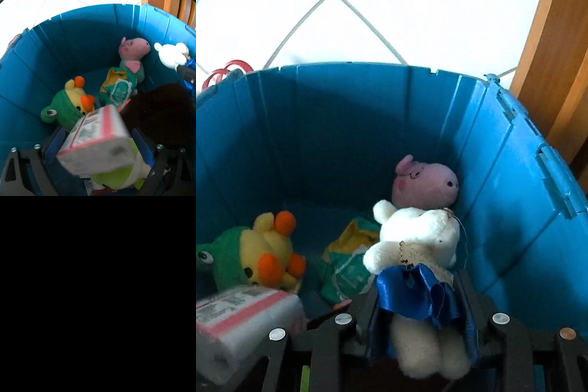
deeper of point 454,373 and point 467,26: point 467,26
camera-nearest of point 490,346 and point 421,51: point 490,346
point-to-point distance point 421,51–point 339,53 (centimetres): 19.5
depth at point 339,53 (centimetres): 45.9
point 455,69 distance from viewpoint (centimetres): 46.5
